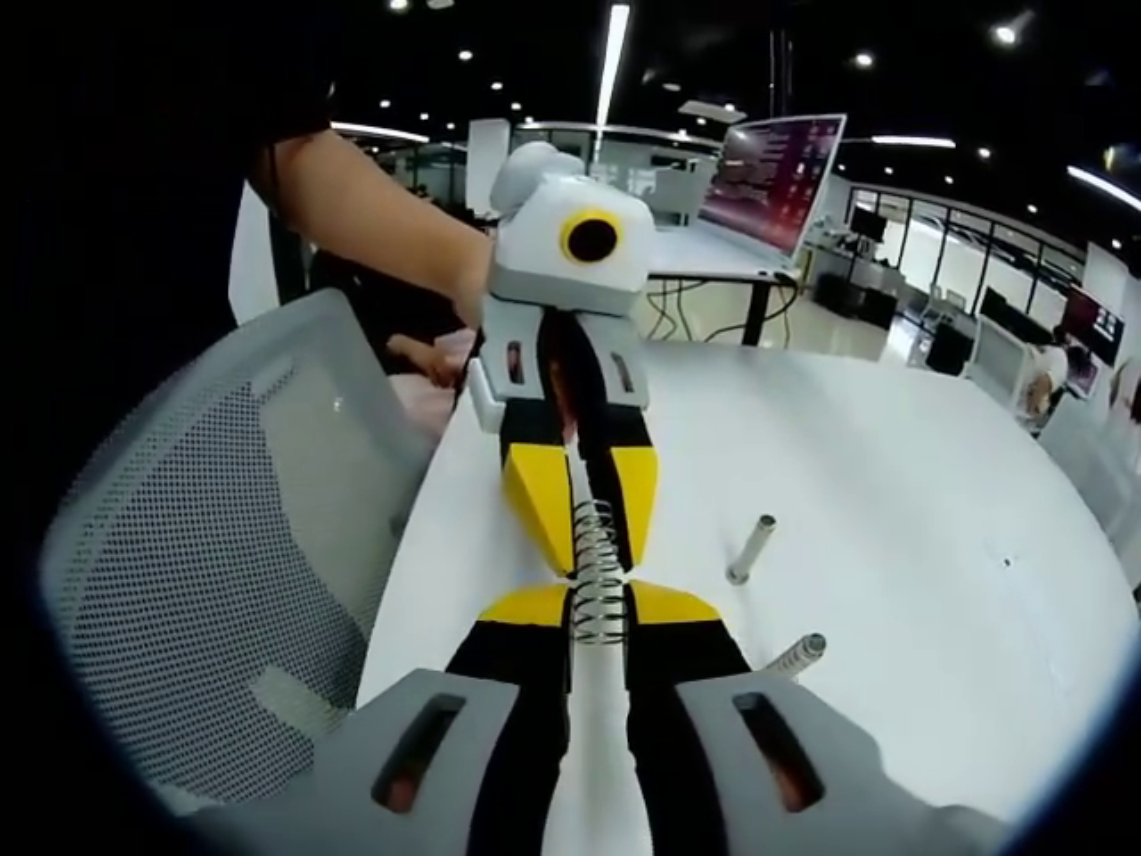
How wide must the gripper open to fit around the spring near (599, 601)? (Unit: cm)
about 1.6 cm
